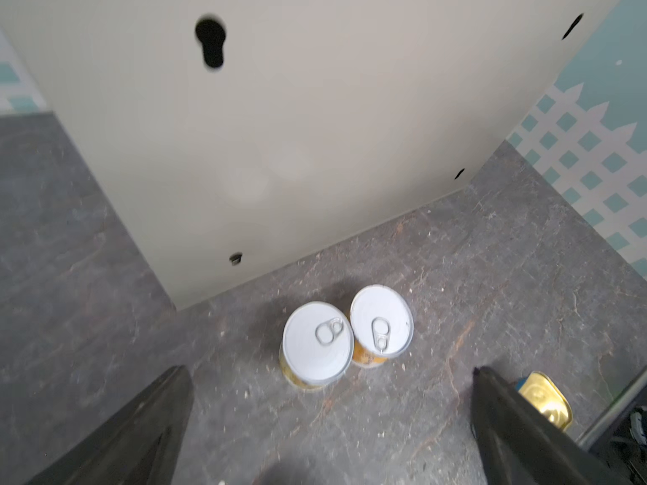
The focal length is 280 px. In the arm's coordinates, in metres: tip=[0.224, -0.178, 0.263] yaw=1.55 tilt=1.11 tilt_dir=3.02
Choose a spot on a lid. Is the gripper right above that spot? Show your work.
Lid: pixel (380, 310)
Going straight down, the gripper lands at: (275, 427)
Offset right in the image ≈ 0.106 m
Offset up in the image ≈ 0.103 m
Image right, in the arm's axes = (cos(yaw), sin(yaw)) = (cos(1.55), sin(1.55)) = (0.021, 1.000)
Image up, in the arm's axes = (-sin(yaw), cos(yaw)) = (-1.000, 0.021)
Move = offset right × image right + offset up × image up = 0.106 × (0.021, 1.000) + 0.103 × (-1.000, 0.021) = (-0.101, 0.108) m
Goal = tip + move = (0.224, -0.178) + (-0.101, 0.108) = (0.123, -0.070) m
Length of the move = √((-0.101)² + 0.108²) = 0.148 m
Lined up (within 0.02 m)? 0.148 ≥ 0.02, so no
